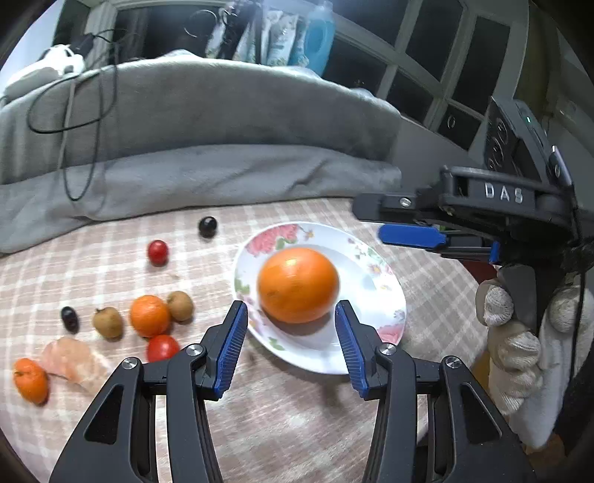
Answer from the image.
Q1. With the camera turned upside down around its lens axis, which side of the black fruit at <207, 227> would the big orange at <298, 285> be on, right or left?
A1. Left.

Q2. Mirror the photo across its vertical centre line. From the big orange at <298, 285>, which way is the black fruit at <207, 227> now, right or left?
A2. Right.

